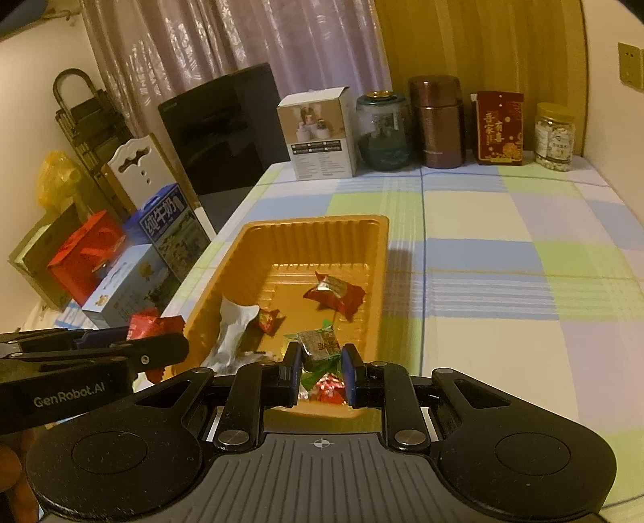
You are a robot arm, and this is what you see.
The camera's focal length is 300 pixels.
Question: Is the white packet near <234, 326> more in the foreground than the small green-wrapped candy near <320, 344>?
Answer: No.

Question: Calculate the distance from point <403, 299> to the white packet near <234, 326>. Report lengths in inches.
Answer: 8.2 inches.

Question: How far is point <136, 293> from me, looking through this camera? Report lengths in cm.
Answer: 73.5 centimeters.

